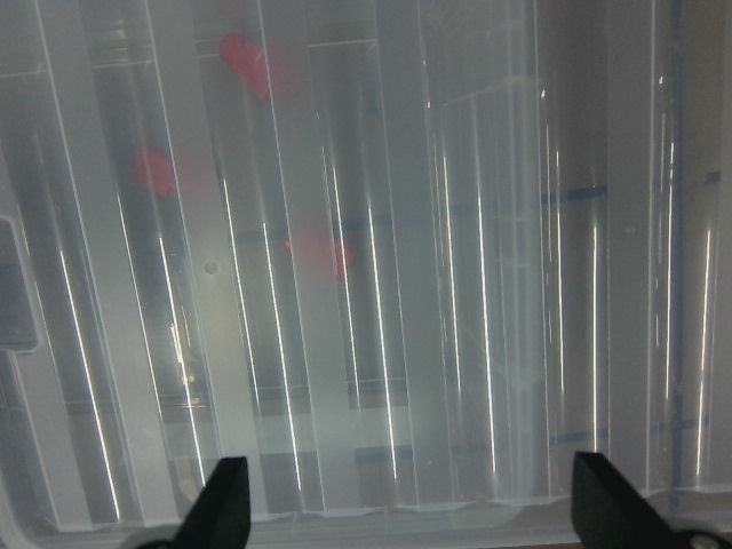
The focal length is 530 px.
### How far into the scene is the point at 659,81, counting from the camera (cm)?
45.3 cm

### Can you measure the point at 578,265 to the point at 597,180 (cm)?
7.9 cm

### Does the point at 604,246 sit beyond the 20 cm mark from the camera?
yes

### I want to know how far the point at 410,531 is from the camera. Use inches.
13.6 in

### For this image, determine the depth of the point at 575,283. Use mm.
491 mm

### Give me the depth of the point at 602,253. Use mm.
485 mm

